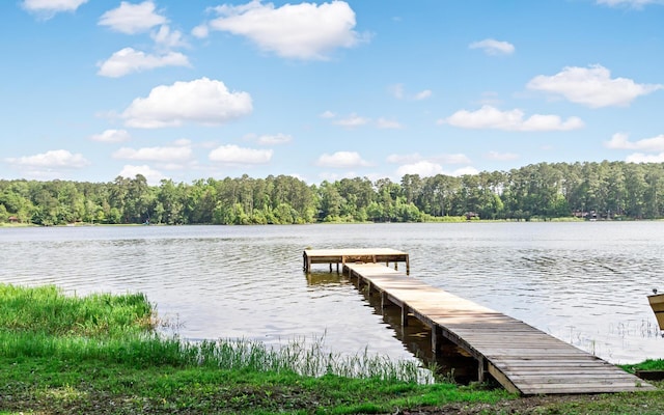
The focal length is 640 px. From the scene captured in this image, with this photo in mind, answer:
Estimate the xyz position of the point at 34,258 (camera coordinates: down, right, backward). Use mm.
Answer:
(3338, -19317, -41406)

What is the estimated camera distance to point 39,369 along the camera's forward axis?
9.38m

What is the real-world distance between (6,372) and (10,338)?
2319 mm

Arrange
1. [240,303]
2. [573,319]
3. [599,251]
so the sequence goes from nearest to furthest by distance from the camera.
[573,319] < [240,303] < [599,251]

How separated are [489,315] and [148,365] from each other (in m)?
6.89

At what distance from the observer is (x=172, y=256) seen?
138 ft

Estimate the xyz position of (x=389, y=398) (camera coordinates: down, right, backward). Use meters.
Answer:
(2.39, 0.72, -7.96)

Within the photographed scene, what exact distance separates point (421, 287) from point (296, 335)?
17.1 feet

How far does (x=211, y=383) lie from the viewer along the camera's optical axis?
28.7ft

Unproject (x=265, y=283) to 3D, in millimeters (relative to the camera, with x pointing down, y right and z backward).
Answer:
(3131, -2747, -26156)

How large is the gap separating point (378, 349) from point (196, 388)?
5952 millimetres

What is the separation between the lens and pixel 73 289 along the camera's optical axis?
24.8 m

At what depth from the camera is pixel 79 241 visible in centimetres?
6694

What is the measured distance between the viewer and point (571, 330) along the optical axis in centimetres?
1549

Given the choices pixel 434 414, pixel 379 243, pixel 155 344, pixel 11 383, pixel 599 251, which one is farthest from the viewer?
pixel 379 243

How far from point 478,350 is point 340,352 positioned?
387cm

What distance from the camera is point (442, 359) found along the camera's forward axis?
1228 cm

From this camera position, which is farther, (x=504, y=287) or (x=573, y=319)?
(x=504, y=287)

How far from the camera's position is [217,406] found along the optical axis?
24.7 feet

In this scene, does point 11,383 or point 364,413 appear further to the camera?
point 11,383

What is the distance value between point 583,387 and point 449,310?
6.24 meters

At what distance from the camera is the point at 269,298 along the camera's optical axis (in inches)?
856
